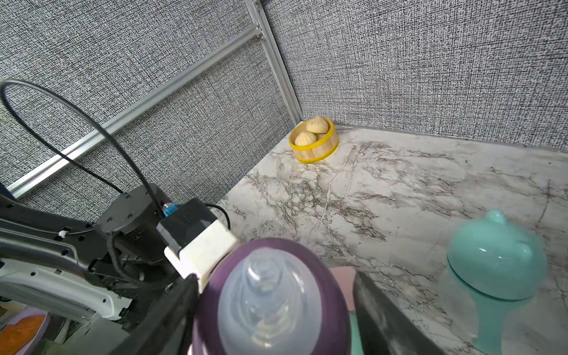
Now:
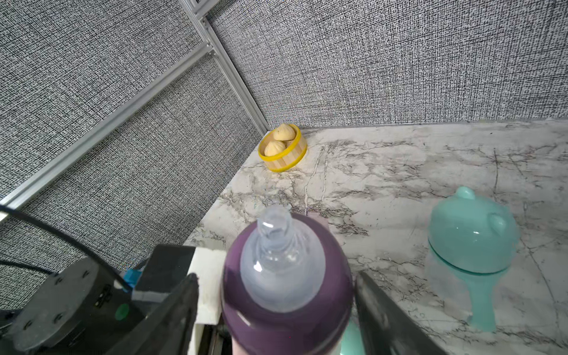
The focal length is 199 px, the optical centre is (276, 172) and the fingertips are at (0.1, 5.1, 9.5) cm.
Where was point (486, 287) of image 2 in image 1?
[499, 314]
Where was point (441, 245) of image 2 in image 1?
[460, 264]
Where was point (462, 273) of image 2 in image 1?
[477, 295]
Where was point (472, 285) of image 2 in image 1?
[484, 308]
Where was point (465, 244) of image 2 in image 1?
[485, 266]
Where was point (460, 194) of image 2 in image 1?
[491, 217]
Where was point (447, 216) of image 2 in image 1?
[472, 236]
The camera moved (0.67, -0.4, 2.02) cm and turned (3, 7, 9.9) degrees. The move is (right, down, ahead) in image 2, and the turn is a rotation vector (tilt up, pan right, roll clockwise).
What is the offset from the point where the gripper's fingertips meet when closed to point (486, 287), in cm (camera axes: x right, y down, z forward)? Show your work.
Same point in image 1: (499, 314)
Lens distortion: small, but non-square pixels can throw off triangulation
Depth by eye: about 19.9 cm
Right of the camera: about 21.0 cm
Down from the camera: about 10.8 cm
From the fingertips = (right, down, depth) - fingertips = (21.0, 10.8, 19.9) - (0.1, 5.1, 9.5) = (20.9, 5.7, 10.4) cm
Is that point where the fingertips would close? no
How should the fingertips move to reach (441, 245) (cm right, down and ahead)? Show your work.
Same point in image 1: (460, 264)
Lens distortion: small
Corrected for the turn = (460, 264) rotated by (-3, -7, -9.9) degrees = (435, 238)
Disparity in y = 238 - 245 = -7 px, too small to triangulate
Depth by eye: about 21.5 cm
Right of the camera: about 17.9 cm
Down from the camera: about 7.5 cm
From the fingertips = (right, down, depth) - fingertips = (17.9, 7.5, 21.5) - (0.1, 5.1, 9.5) = (17.8, 2.4, 12.0) cm
Is that point where the fingertips would close? no
